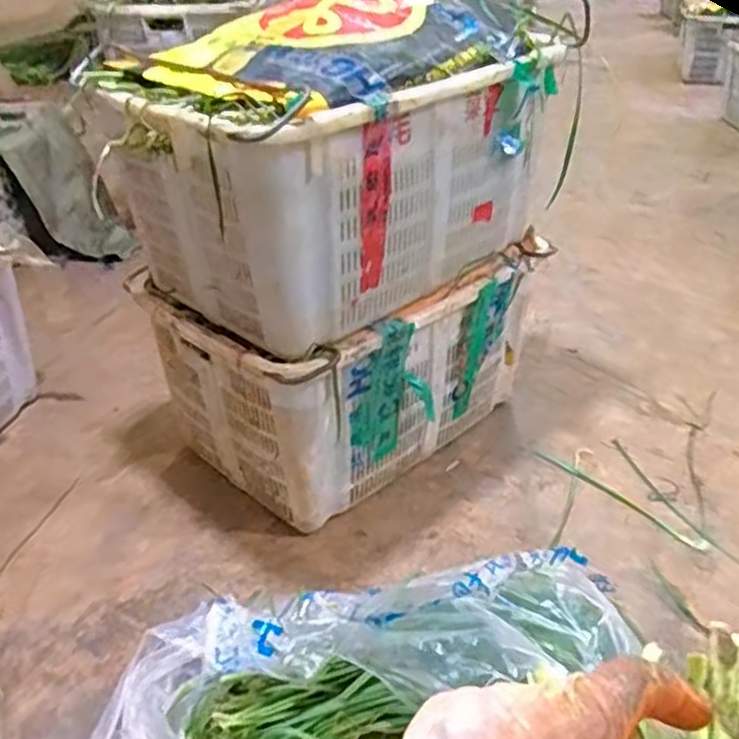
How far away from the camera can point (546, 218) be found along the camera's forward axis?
2612mm

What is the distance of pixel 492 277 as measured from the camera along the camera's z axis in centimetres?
133.6

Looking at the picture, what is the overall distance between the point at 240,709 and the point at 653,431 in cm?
101.5

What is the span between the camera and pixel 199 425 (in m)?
1.367

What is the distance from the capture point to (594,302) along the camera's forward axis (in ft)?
6.979

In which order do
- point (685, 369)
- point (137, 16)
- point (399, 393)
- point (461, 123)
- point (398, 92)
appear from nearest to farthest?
point (398, 92) < point (461, 123) < point (399, 393) < point (685, 369) < point (137, 16)

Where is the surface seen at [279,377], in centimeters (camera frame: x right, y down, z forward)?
(-13.2, 1.2, 109.8)

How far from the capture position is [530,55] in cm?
115.1

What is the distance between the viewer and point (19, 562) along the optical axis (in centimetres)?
127.6

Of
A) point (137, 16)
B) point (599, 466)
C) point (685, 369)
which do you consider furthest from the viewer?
point (137, 16)

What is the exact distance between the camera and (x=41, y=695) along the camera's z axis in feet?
3.510

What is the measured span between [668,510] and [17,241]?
4.380ft

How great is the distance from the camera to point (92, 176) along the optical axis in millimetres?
2377

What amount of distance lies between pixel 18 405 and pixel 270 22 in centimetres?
96.5

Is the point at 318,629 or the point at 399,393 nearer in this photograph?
the point at 318,629

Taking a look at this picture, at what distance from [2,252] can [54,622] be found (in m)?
0.715

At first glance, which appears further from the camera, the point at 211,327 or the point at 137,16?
the point at 137,16

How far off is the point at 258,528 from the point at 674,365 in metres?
1.079

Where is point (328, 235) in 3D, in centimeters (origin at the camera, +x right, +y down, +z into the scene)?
(-5.7, -18.5, 103.3)

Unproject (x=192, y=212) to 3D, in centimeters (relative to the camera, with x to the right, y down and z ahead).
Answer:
(-25.4, -22.5, 107.6)

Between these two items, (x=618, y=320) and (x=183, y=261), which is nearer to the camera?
(x=183, y=261)

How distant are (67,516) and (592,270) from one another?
162.8 cm

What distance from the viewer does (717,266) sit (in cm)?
234.0
